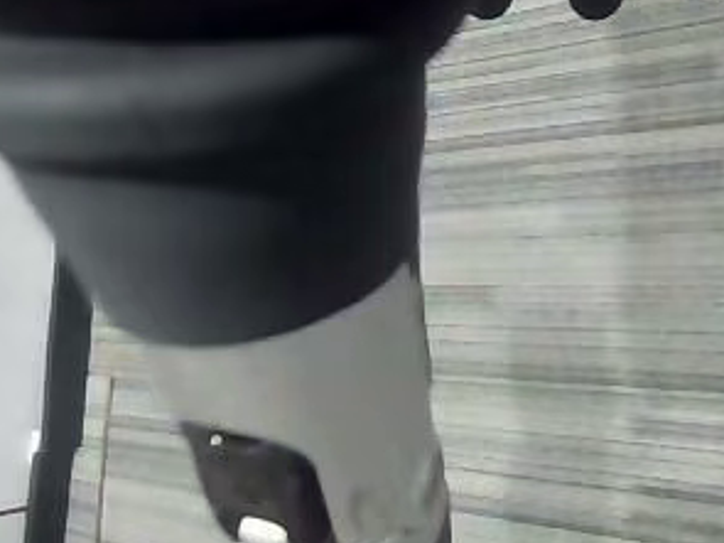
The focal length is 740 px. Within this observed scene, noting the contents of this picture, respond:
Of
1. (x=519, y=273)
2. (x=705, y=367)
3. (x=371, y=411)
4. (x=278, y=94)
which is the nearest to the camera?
(x=278, y=94)

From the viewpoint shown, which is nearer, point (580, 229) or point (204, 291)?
point (204, 291)

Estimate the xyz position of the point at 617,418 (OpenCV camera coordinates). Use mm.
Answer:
(228, 132, 650)

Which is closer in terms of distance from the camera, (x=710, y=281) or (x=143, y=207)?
(x=143, y=207)

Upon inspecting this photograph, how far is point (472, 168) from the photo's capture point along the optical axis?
759 mm

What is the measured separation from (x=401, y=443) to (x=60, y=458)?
3.739 feet

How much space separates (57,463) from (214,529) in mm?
297

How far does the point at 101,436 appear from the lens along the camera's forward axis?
1.101 m

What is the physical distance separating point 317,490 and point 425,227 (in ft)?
2.357

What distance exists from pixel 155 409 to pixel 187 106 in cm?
103.6

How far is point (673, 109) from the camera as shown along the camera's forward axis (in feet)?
2.067

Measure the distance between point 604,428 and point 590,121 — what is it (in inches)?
11.29

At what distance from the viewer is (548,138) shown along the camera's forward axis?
0.706 meters

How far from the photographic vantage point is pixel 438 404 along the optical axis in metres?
0.766

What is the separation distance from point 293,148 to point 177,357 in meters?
0.022

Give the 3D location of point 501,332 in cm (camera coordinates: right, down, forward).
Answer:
(13.8, 6.0, 72.5)

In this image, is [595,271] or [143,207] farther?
[595,271]

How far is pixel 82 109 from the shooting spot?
1.96 inches

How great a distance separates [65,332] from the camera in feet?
3.655

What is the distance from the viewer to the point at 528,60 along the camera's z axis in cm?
72.6

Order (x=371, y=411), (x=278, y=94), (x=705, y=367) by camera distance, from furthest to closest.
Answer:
(x=705, y=367)
(x=371, y=411)
(x=278, y=94)

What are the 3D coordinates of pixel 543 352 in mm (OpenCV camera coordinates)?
(173, 77, 697)

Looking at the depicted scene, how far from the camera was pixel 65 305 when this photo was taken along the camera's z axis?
111.3cm
